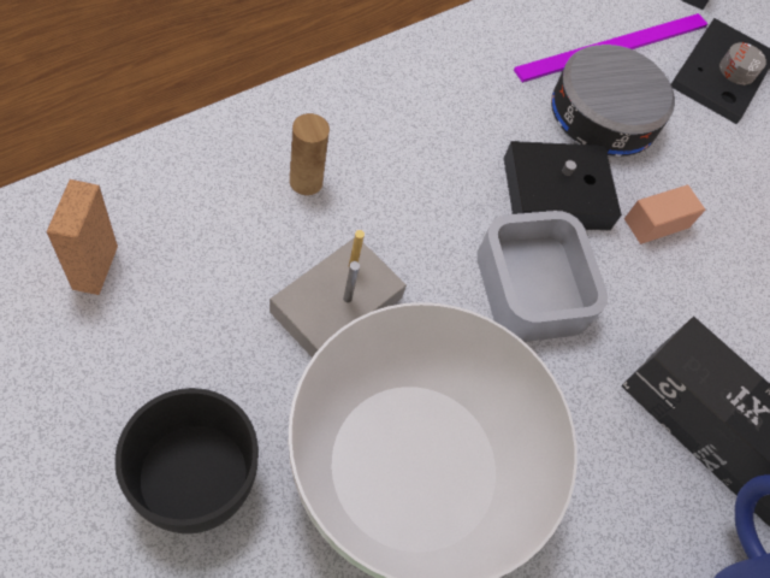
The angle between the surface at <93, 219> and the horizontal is 90 degrees.
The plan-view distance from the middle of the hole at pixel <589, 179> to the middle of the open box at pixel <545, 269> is 8.7 centimetres.
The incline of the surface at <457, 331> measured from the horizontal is 78 degrees.
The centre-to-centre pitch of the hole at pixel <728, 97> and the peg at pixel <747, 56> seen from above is 3.4 centimetres.
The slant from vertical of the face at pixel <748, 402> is 90 degrees.
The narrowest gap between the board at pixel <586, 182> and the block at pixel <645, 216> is 1.1 centimetres.
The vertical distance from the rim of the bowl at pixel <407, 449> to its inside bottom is 5.9 centimetres.
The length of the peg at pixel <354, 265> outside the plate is 4.0 centimetres.
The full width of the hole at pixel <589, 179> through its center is 0.9 centimetres.
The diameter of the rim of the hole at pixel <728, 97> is 1.2 centimetres.
